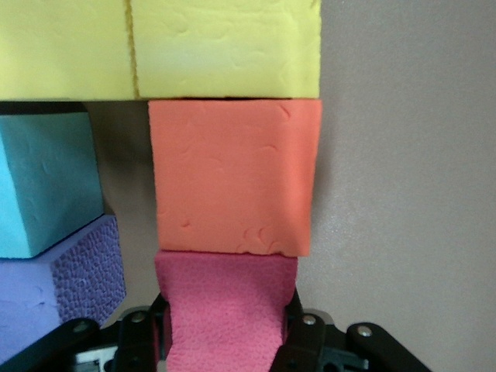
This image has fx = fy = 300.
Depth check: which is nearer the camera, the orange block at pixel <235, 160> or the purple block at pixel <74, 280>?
orange block
